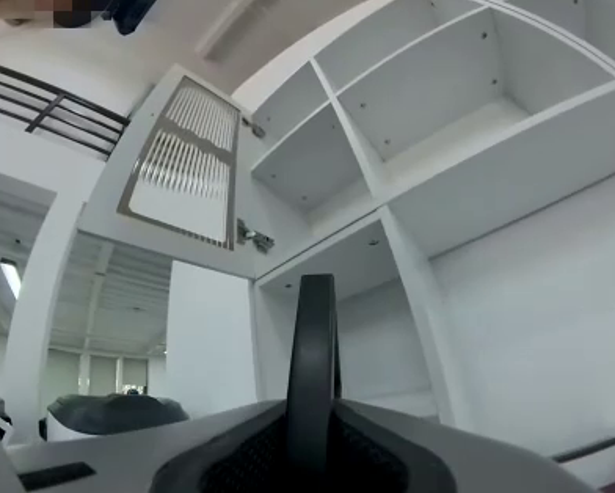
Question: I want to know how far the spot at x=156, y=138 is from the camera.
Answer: About 43.0 centimetres.

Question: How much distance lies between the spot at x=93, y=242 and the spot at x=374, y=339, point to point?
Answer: About 262.4 centimetres.

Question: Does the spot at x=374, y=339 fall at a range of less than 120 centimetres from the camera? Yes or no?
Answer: Yes.

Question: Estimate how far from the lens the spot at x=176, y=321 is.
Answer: About 136.2 centimetres.

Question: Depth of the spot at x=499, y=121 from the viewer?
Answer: About 46.0 centimetres.

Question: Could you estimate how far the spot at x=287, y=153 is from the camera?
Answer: About 59.3 centimetres.

